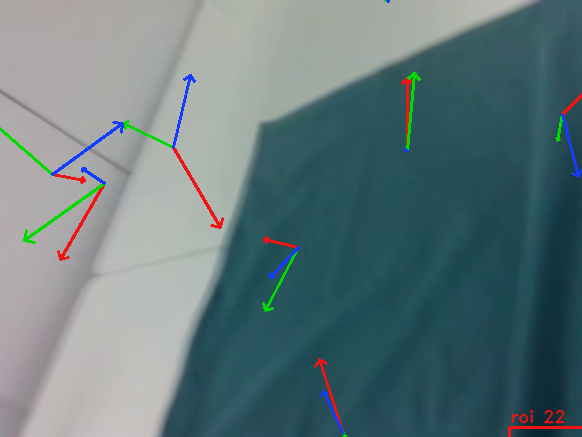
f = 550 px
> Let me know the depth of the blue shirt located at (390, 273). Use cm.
41.1 cm.
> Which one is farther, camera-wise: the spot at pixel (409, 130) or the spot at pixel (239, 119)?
The spot at pixel (239, 119).
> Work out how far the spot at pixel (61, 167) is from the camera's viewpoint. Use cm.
84.2 cm.
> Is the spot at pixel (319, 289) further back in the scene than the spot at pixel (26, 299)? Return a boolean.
False
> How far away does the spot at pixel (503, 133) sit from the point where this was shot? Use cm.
40.7 cm.
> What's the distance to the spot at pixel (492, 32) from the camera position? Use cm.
48.0 cm.
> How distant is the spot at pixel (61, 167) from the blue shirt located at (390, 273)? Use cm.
61.7 cm.
